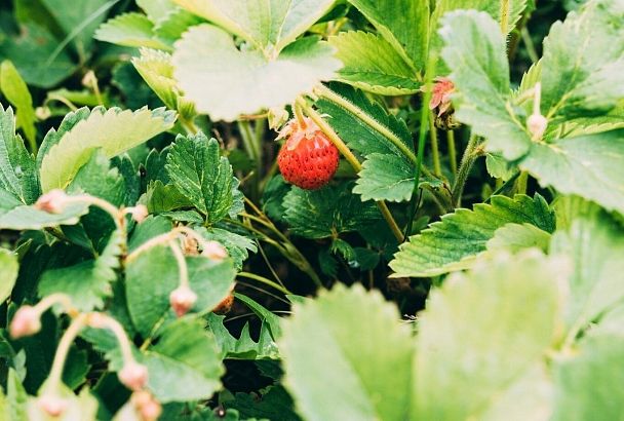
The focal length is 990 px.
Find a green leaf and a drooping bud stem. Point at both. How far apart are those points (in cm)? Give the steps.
Green leaf: at (246, 73), depth ≈ 26.8 cm
Drooping bud stem: at (129, 364), depth ≈ 22.9 cm
Difference across the image ≈ 7.7 cm
Depth difference = 26.8 - 22.9 = 3.9 cm
Straight-line distance = sqrt(difference across the image^2 + depth difference^2) = sqrt(7.7^2 + 3.9^2) = 8.6 cm
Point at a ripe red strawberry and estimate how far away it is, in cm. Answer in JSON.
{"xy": [307, 155], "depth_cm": 32.2}
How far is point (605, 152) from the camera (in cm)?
26.2
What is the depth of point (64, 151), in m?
0.28
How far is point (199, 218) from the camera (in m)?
0.31
